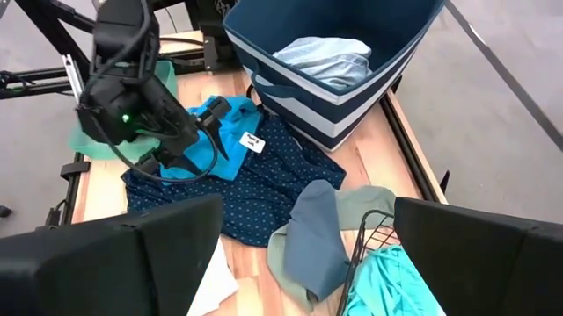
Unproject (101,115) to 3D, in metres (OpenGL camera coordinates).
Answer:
(-0.233, 0.056, -0.364)

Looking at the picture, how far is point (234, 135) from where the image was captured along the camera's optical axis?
61.6cm

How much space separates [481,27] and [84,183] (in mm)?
2678

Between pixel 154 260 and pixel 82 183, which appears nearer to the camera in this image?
pixel 154 260

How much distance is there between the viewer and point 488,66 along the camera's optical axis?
1939 millimetres

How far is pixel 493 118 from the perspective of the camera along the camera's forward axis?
172.0cm

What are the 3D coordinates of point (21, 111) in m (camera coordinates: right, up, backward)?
(-1.656, 0.307, -1.794)

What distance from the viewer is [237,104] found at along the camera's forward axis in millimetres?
642

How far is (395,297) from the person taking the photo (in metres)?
0.41

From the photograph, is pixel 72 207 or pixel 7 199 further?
pixel 7 199

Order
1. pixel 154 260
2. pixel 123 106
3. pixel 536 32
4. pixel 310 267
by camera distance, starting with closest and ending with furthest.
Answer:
pixel 154 260
pixel 123 106
pixel 310 267
pixel 536 32

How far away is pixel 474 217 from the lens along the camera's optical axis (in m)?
0.07

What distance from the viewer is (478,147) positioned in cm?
162.1

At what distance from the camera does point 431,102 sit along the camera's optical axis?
5.887ft

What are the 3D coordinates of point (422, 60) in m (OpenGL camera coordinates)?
(0.981, 0.694, -1.982)

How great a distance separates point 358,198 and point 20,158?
1.95 m

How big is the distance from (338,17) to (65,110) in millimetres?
1844

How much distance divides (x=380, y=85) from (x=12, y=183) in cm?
196.1

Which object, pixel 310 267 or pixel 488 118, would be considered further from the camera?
pixel 488 118

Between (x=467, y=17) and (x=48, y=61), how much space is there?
10.300 feet

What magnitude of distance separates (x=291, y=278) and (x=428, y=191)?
12.99 inches

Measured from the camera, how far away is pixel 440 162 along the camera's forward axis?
1580mm

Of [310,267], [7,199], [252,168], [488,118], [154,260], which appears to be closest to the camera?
[154,260]
